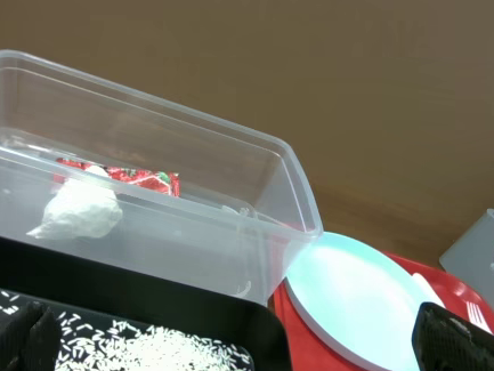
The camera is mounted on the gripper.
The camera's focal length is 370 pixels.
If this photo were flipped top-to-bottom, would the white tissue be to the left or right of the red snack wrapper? left
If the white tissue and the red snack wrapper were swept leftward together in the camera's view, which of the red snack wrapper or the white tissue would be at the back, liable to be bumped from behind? the red snack wrapper
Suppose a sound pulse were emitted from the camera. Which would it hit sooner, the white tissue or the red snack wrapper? the white tissue
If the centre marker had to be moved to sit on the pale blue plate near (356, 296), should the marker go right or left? right
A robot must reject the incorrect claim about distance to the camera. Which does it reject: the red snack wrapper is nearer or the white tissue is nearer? the red snack wrapper is nearer
